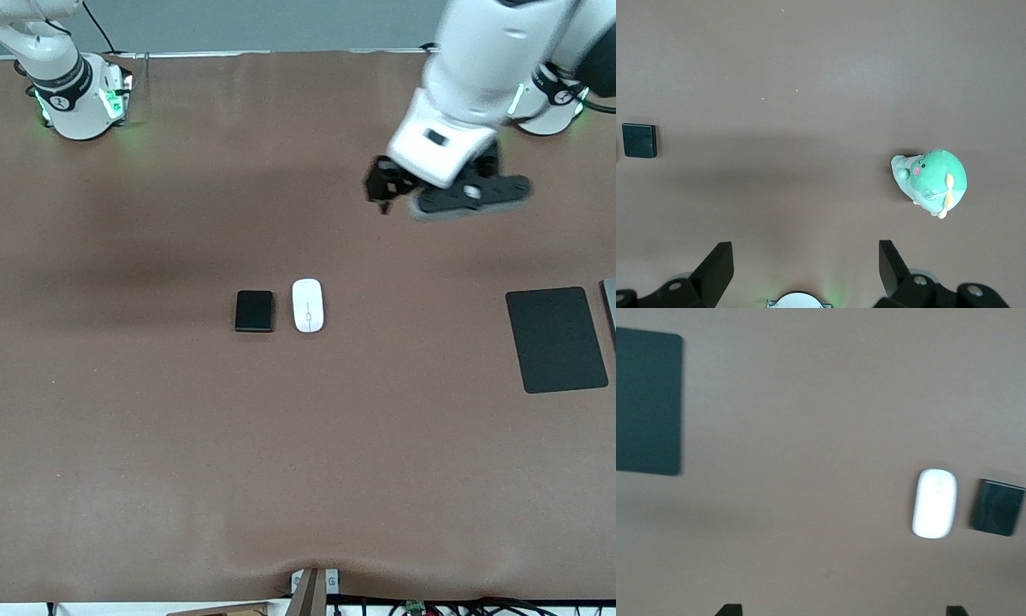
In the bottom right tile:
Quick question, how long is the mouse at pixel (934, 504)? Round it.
approximately 4 in
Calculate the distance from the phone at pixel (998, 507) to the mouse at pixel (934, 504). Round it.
approximately 4 in
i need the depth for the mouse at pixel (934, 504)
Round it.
approximately 21 in
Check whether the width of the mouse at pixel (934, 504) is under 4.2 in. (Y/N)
Y
